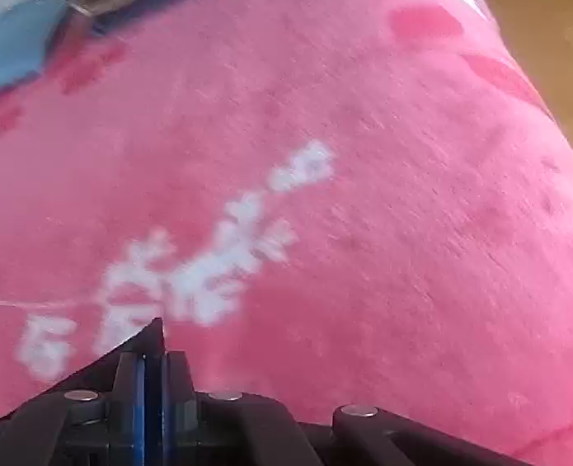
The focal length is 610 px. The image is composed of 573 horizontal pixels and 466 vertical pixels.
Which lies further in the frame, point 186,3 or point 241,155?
point 186,3

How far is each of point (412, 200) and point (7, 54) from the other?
54.7cm

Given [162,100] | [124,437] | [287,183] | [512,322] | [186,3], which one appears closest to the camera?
[124,437]

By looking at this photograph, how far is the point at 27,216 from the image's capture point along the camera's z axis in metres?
0.377

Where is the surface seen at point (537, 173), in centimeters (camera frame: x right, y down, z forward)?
(10.6, -2.4, 24.3)

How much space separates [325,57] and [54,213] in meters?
0.190

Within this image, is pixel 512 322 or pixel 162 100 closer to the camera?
pixel 512 322

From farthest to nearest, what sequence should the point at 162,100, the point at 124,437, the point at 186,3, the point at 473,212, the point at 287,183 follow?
the point at 186,3, the point at 162,100, the point at 287,183, the point at 473,212, the point at 124,437

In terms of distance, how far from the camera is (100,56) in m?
0.514

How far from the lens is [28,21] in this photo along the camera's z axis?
2.137 ft

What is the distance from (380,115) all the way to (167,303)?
134 millimetres

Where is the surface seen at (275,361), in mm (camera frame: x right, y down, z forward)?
(-3, 47, 221)

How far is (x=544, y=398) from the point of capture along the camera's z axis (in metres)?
0.176

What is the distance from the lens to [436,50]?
315mm

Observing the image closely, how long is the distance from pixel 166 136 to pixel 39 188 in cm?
10.6

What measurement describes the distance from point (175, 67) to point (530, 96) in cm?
25.2

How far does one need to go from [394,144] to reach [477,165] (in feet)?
0.136

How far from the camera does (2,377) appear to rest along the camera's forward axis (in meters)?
0.277

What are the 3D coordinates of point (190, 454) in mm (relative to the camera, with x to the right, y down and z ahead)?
(-14, 35, 92)

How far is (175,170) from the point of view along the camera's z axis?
0.332 meters

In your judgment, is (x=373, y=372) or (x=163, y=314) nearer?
(x=373, y=372)

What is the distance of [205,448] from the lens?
3.62 inches

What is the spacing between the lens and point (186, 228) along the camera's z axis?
29.4 cm
